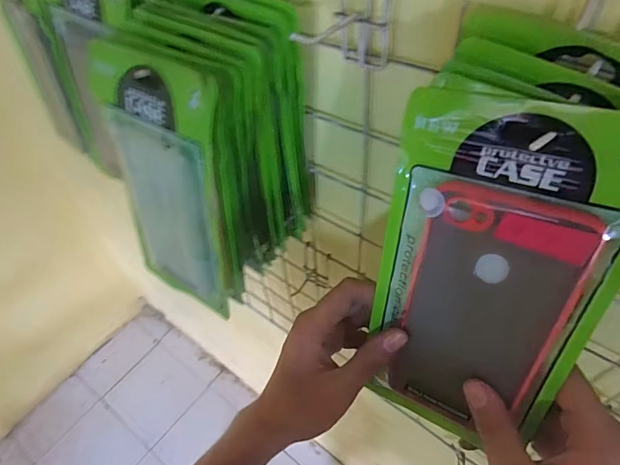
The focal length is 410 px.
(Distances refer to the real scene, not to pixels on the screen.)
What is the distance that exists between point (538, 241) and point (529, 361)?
7.2cm

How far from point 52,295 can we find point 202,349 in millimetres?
562

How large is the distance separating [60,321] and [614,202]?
161.4 centimetres

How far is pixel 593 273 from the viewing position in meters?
0.199

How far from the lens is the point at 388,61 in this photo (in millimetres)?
261

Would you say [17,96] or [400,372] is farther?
[17,96]

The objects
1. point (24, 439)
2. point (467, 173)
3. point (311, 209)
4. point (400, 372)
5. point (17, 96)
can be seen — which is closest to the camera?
point (467, 173)

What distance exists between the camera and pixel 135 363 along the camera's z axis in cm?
152.0

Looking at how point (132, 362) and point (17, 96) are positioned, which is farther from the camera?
point (132, 362)

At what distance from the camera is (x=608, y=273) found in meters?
0.196

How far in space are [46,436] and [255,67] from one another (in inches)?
63.59

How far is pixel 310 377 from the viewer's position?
0.877 feet

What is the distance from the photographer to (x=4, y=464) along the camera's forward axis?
4.078ft

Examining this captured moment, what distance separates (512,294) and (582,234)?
45 millimetres

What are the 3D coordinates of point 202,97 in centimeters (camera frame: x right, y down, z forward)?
(-6.3, -7.7, 24.3)

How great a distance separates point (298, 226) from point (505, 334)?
225 millimetres

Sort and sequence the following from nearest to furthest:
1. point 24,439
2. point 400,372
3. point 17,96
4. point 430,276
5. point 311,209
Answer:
point 430,276 < point 400,372 < point 311,209 < point 17,96 < point 24,439

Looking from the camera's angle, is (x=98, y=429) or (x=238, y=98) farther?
(x=98, y=429)

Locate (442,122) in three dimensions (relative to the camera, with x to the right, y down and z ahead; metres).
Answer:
(0.063, -0.052, 0.209)

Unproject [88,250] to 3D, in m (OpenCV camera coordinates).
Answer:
(-0.790, 0.064, 1.408)

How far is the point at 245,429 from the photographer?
29.1cm

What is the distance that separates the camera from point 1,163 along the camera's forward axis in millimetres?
959

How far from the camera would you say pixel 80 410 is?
139.0cm
